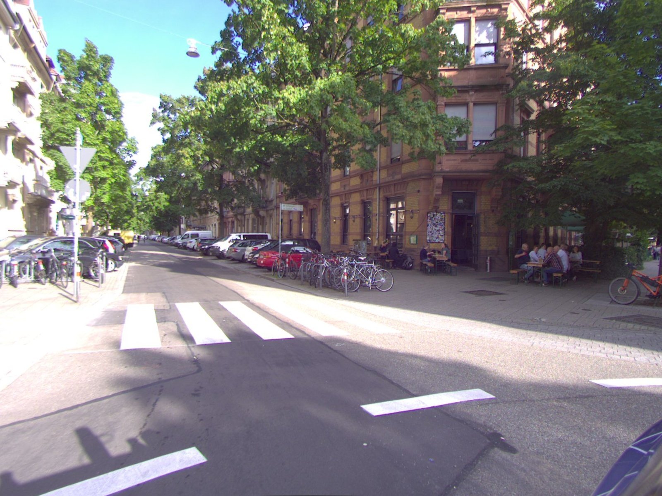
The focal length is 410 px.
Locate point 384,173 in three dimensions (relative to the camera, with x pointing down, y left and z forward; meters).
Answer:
(-3.97, -2.94, 22.78)

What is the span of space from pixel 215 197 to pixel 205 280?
2169cm

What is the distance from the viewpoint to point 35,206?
102 ft

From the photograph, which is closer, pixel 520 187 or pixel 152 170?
pixel 520 187

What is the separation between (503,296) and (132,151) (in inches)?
948

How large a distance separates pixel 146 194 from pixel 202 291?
60.4 m

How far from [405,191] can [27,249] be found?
1599cm

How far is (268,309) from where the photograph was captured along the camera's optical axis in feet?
29.0

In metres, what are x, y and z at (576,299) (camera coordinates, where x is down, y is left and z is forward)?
(1.29, -6.35, 10.95)

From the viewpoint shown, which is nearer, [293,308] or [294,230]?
[293,308]

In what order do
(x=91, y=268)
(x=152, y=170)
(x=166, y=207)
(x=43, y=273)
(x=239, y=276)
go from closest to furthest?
(x=43, y=273), (x=91, y=268), (x=239, y=276), (x=152, y=170), (x=166, y=207)

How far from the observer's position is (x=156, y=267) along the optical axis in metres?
20.6

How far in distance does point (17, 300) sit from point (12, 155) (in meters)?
22.7

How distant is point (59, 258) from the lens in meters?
11.6

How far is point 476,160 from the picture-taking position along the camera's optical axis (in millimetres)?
18386

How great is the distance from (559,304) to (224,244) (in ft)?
79.6

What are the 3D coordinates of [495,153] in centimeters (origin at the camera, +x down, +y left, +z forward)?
(-395, -716, 1826)

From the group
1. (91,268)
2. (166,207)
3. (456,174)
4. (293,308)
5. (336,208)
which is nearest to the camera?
(293,308)

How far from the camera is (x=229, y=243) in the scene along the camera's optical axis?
3049 centimetres

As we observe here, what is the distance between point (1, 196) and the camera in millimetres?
23824

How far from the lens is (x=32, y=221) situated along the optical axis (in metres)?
30.9

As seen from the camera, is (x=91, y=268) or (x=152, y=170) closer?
(x=91, y=268)

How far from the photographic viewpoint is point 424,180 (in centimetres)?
1974
